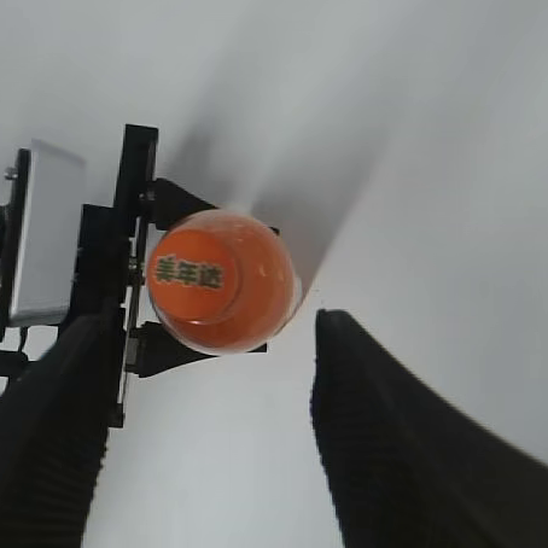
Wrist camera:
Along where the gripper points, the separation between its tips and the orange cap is 6.9 centimeters.
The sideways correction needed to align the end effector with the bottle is 0.5 centimeters to the right.
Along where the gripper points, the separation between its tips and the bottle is 6.7 centimeters.
